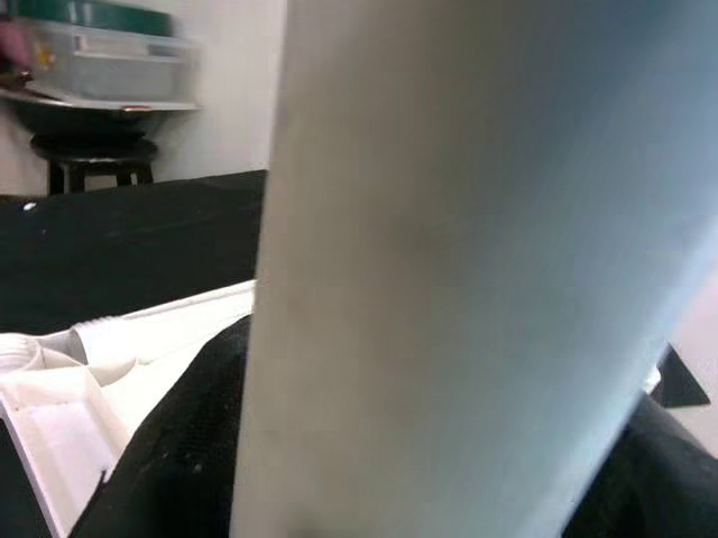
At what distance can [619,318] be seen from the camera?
5.0 centimetres

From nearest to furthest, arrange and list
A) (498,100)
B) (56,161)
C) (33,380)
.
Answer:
1. (498,100)
2. (33,380)
3. (56,161)

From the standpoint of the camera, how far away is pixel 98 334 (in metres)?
0.33

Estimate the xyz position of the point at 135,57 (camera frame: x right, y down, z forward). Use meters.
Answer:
(-0.393, -0.375, 0.797)

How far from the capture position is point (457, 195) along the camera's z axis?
1.75 inches

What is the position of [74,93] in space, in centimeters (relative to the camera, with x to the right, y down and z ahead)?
(-47.8, -29.9, 76.4)

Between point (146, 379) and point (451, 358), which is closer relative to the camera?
point (451, 358)

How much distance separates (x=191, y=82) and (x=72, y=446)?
0.77 m

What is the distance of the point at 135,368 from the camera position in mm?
332

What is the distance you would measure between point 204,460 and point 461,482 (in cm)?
3.4

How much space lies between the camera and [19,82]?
0.79m

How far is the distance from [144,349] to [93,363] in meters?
0.03

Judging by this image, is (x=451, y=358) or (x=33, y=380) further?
(x=33, y=380)

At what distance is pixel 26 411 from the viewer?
0.944 feet

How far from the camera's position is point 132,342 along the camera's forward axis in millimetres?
339

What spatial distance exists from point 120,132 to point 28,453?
0.70 metres

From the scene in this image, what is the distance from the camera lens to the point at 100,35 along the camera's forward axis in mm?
761

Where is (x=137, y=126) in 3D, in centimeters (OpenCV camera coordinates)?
(-40.3, -26.4, 82.6)

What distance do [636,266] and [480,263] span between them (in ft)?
0.06

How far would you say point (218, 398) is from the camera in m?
0.07

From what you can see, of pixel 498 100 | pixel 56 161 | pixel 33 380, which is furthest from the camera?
pixel 56 161
